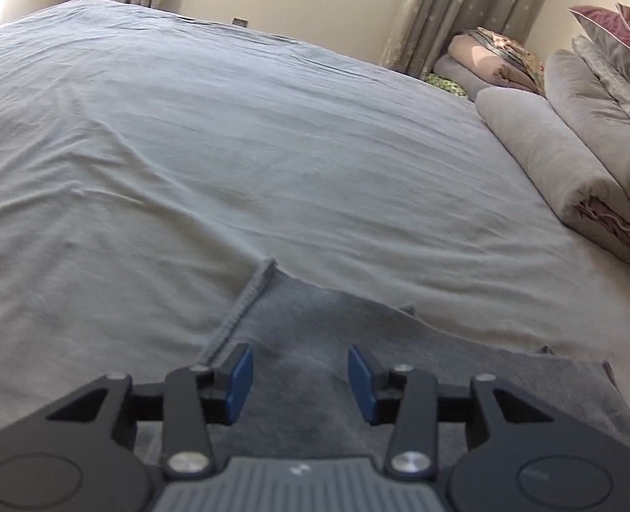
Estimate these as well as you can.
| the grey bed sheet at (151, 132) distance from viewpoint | 37.1 cm |
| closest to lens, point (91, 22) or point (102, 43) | Point (102, 43) |
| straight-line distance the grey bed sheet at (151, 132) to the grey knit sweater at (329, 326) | 29.1 cm |
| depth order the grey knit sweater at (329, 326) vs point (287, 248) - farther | Point (287, 248) |
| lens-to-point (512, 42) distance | 146.6 cm |
